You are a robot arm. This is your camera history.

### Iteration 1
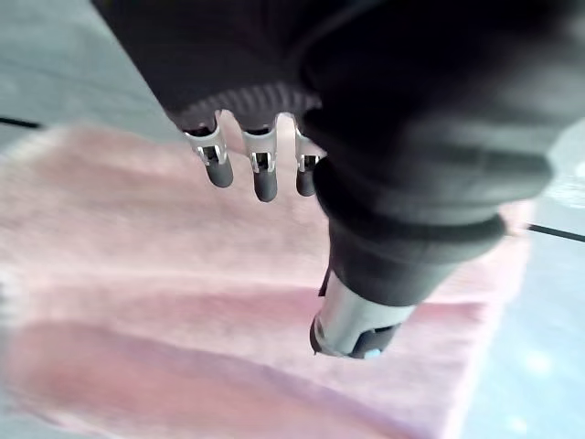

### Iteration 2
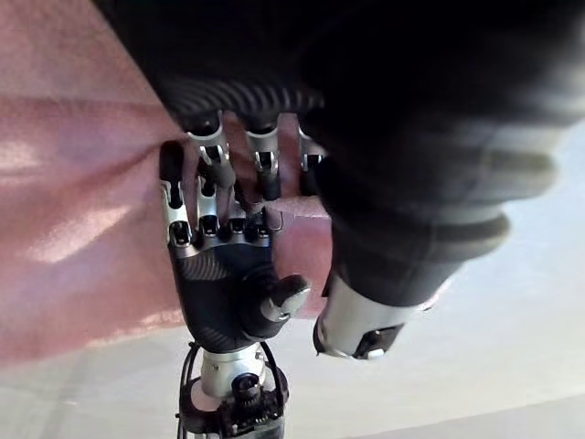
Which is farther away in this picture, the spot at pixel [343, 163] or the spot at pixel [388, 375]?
the spot at pixel [388, 375]
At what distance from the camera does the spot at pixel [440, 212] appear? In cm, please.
about 5.6 cm
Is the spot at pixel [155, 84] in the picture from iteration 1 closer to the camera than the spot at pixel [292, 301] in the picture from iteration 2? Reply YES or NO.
YES
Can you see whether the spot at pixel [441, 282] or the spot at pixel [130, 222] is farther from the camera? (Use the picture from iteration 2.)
the spot at pixel [130, 222]
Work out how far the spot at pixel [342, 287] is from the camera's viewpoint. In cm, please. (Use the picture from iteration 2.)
about 8.8 cm
